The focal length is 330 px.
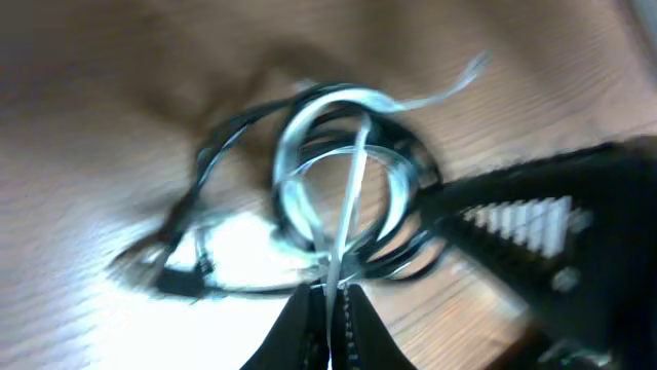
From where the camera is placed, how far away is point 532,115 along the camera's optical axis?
12.55 inches

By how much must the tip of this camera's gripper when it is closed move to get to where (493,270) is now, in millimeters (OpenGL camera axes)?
(60, 3, -26)

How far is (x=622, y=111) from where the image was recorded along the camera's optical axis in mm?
404

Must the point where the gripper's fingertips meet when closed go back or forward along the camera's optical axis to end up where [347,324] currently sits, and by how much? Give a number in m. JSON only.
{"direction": "back", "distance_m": 0.021}

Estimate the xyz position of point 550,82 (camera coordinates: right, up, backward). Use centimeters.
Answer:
(21.8, 10.2, -32.7)

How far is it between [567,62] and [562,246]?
1.052ft

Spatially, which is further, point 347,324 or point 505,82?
point 505,82

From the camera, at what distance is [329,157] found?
0.216m

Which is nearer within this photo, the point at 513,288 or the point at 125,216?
the point at 513,288

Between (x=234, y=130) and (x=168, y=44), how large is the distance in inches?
2.08

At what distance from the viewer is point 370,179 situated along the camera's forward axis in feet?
0.773

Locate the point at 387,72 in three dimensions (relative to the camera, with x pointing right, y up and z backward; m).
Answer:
(0.040, 0.079, -0.233)

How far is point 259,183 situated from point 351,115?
0.244ft

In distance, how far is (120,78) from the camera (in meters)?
0.160

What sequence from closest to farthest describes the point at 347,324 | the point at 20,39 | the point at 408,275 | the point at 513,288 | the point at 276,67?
the point at 347,324, the point at 513,288, the point at 20,39, the point at 276,67, the point at 408,275

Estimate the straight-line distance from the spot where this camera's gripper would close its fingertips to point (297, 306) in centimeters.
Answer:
2.0

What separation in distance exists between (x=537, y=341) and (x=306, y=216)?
1.017 feet

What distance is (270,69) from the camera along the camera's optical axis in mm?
194

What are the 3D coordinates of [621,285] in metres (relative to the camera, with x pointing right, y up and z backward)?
(0.082, -0.028, -0.093)

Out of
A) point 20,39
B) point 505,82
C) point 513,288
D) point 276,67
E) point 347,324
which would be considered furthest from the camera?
point 505,82

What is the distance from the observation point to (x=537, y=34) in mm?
309

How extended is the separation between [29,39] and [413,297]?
0.281 meters

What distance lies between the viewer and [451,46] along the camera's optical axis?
0.850 ft

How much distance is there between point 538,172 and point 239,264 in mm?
161

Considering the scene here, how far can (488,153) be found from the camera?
29.4 centimetres

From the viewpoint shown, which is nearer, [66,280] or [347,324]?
[347,324]

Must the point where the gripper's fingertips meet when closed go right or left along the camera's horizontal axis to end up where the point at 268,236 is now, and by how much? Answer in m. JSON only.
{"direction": "left", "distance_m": 0.037}
